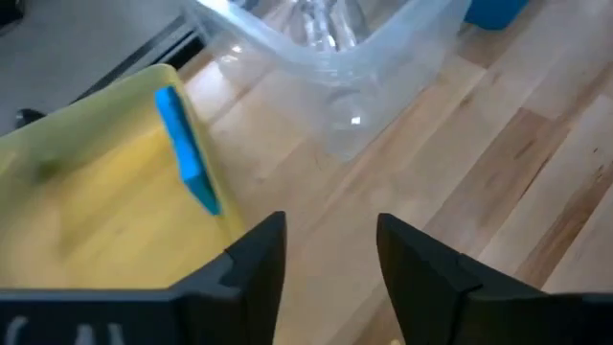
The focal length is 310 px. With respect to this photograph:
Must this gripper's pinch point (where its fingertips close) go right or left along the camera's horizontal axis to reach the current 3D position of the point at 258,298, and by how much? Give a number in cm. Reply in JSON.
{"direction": "left", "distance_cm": 2.1}

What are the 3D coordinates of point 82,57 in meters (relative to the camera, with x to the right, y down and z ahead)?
(-1.267, -0.655, 1.719)

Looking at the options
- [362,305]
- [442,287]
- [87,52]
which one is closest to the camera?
[442,287]

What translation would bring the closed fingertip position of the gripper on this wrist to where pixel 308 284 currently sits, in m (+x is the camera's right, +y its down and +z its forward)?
(-0.010, 0.068, 0.138)

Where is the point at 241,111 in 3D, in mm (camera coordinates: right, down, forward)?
(-71, -67, 329)

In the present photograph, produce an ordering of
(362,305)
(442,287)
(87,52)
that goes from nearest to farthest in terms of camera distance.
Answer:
(442,287)
(362,305)
(87,52)

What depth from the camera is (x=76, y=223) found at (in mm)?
305

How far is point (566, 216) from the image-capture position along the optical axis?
0.239m

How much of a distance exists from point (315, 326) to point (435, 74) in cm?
25.3

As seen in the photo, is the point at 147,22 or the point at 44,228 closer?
the point at 44,228

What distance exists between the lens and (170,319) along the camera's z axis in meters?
0.035

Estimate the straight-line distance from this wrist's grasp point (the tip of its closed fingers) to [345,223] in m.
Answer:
0.157

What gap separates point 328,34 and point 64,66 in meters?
2.054

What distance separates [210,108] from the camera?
33.7 centimetres

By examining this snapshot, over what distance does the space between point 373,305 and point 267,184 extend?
0.448 ft

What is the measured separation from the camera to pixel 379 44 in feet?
0.488

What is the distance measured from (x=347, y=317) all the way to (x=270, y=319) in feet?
0.567

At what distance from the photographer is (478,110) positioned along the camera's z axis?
287 millimetres

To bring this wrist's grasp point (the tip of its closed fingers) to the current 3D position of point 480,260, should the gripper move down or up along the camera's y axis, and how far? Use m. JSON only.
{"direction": "down", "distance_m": 0.046}

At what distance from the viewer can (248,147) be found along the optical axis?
0.309 metres

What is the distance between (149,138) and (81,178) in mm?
82

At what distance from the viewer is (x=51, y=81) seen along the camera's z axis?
167.7cm

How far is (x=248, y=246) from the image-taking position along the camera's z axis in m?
0.076

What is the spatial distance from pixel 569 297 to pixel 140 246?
0.313 metres

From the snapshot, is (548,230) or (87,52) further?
(87,52)

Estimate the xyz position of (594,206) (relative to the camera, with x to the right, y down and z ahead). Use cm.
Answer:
(22.2, 2.5, 23.9)
